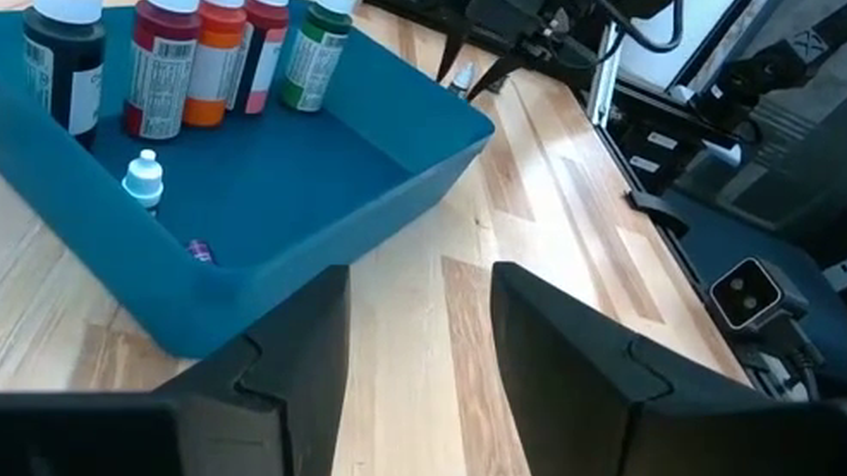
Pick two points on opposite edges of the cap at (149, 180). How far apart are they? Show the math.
True span ≈ 2.0 cm
Edges: (131, 162), (163, 193)
Span in the image = √((163 - 131)² + (193 - 162)²) = 45 px
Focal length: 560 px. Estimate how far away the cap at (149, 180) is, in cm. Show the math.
Distance from the camera = focal length × true span / span in the image = 560 × 2.0 / 45 = 24.9 cm
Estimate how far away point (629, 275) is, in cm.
43.3
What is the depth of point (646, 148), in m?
0.84
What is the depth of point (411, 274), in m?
0.34
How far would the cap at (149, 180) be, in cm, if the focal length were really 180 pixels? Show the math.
Distance from the camera = focal length × true span / span in the image = 180 × 2.0 / 45 = 8.0 cm
